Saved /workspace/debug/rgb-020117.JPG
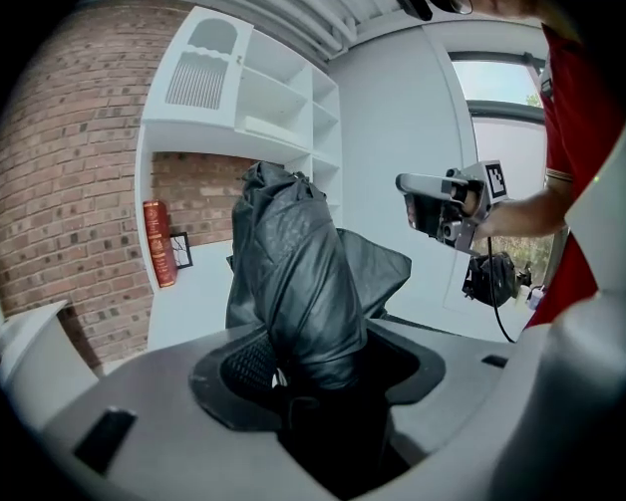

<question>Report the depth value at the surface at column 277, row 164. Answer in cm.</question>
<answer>Its depth is about 84.0 cm.</answer>
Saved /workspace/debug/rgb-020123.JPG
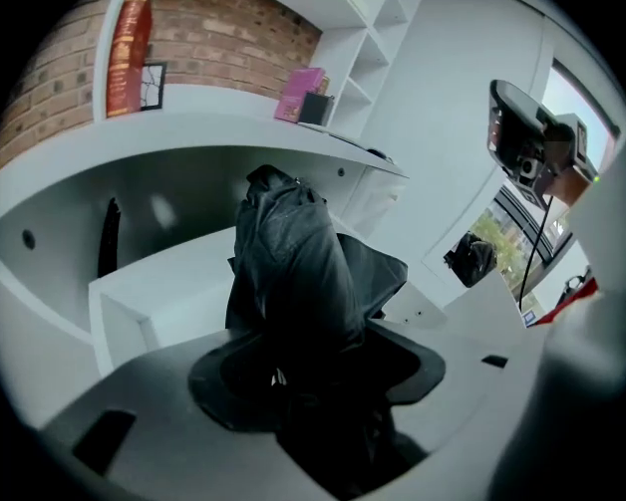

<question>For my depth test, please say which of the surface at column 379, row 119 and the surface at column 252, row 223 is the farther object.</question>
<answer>Farther: the surface at column 379, row 119</answer>
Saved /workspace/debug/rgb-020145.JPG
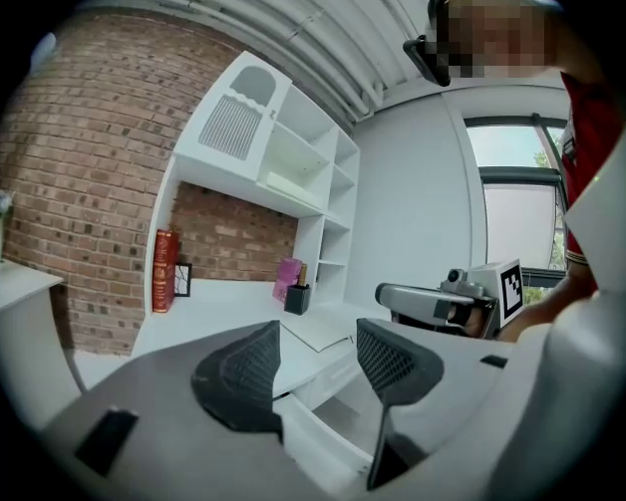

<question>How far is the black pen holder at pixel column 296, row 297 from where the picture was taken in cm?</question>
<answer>The depth is 66.1 cm.</answer>
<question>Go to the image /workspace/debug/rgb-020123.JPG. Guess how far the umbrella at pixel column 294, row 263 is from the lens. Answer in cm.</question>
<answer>9.2 cm or so.</answer>
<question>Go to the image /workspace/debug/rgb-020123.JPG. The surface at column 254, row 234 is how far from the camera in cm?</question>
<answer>It's 9.7 cm away.</answer>
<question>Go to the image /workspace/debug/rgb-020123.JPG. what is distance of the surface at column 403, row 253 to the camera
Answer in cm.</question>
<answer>Approximately 102.1 cm.</answer>
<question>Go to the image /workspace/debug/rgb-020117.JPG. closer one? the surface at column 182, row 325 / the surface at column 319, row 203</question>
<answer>I'd say the surface at column 319, row 203.</answer>
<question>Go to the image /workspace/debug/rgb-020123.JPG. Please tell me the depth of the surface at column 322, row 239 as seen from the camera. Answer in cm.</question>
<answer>Somewhere near 9.8 cm.</answer>
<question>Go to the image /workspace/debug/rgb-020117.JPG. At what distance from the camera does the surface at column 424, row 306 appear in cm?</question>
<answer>95.1 cm or so.</answer>
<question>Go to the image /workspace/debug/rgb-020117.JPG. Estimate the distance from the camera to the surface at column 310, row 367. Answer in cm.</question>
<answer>Maybe 8.4 cm.</answer>
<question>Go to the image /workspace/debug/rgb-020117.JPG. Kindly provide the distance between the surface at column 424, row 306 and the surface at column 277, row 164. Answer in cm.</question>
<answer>Roughly 143.4 cm in a straight line.</answer>
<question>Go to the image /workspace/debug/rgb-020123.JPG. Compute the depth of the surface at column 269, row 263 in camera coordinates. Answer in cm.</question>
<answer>9.3 cm or so.</answer>
